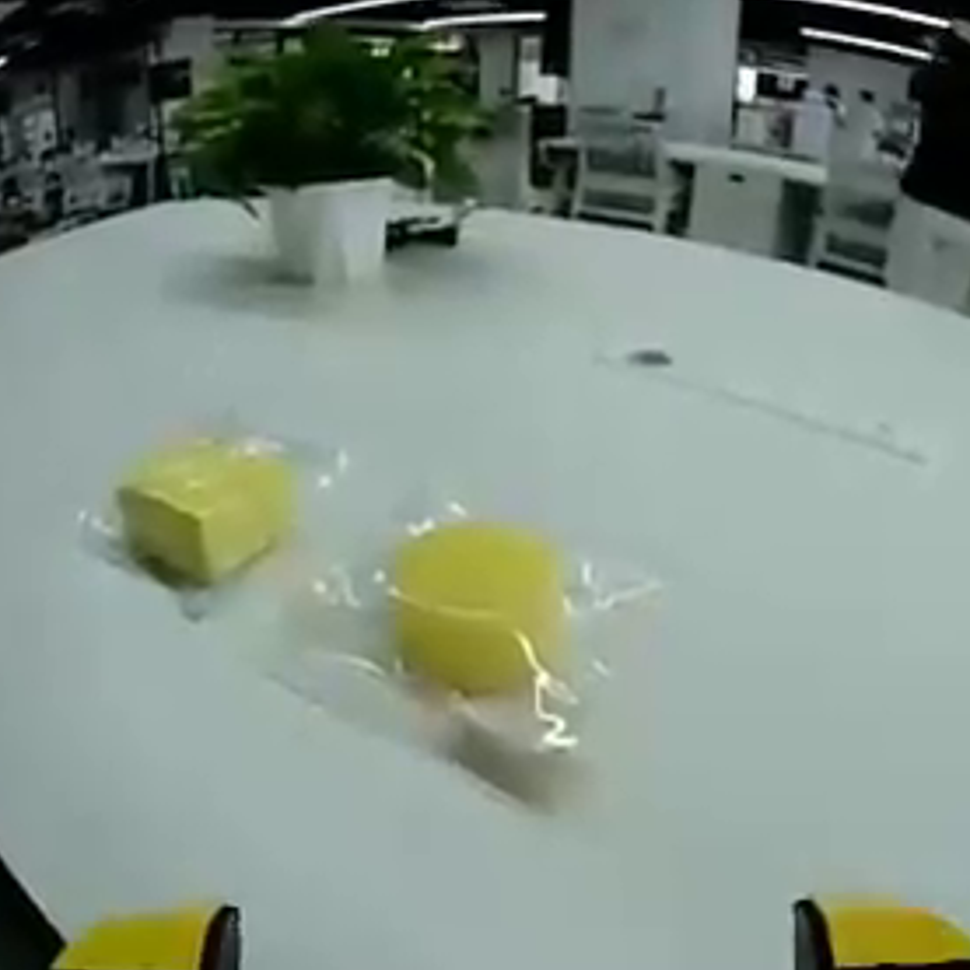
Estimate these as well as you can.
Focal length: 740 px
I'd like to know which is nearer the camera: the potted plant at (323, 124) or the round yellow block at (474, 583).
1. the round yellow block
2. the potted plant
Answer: 1. the round yellow block
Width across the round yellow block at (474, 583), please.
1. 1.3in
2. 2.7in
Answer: 2. 2.7in
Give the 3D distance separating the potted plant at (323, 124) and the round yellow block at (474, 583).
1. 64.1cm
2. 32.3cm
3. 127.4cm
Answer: 1. 64.1cm
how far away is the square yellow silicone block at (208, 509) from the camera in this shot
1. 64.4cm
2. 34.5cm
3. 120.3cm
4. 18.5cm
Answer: 2. 34.5cm
